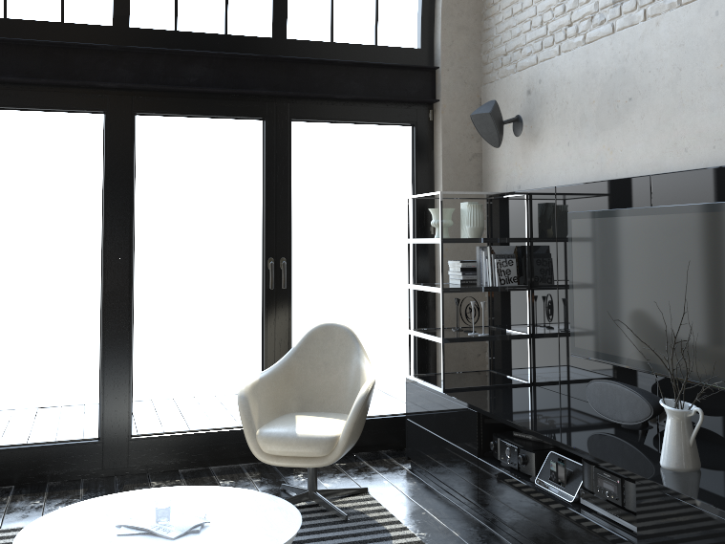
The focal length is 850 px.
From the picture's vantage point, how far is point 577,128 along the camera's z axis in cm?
472

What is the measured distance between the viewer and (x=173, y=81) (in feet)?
17.5

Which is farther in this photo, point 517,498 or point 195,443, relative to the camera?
point 195,443

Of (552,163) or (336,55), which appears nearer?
(552,163)

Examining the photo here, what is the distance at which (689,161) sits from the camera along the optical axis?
3.83 m

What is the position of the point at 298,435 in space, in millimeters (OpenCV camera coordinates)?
(-324, 825, 4435)

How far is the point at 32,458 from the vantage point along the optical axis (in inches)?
205

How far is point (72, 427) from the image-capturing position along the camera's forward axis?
678 cm

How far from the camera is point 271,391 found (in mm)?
4851

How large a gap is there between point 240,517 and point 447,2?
3773 millimetres

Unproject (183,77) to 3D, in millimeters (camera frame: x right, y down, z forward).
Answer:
(-1145, -1240, 5353)

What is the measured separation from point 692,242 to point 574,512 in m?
1.24

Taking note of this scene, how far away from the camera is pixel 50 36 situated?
5.13 m

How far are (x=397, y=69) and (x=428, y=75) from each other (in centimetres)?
23

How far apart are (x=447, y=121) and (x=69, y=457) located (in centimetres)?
323

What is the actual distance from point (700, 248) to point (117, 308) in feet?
11.3

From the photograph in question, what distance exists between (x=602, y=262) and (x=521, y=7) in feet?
6.43

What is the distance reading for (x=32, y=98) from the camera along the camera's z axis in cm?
513

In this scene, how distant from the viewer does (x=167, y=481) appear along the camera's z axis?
5.25m

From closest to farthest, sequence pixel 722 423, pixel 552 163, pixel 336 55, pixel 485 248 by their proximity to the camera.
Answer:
1. pixel 722 423
2. pixel 552 163
3. pixel 485 248
4. pixel 336 55

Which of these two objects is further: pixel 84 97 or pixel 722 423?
pixel 84 97

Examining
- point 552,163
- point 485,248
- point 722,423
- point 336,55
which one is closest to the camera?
point 722,423

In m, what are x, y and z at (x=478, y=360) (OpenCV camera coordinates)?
(0.80, 0.61, 5.94)
